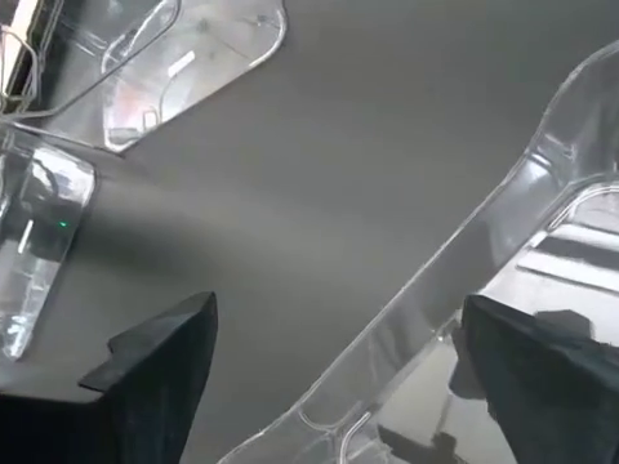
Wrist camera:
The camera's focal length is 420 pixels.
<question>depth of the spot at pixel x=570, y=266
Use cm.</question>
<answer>Depth: 21.6 centimetres.</answer>
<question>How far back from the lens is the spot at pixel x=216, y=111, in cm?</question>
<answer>Maybe 37.3 centimetres.</answer>
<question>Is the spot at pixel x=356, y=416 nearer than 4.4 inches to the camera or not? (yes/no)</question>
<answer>No.</answer>
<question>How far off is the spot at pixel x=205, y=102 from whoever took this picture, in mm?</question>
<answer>383 millimetres.</answer>
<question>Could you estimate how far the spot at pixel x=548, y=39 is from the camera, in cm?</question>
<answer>I'd estimate 24.7 centimetres.</answer>
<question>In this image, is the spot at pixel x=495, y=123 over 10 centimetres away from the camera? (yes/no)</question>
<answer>Yes.</answer>
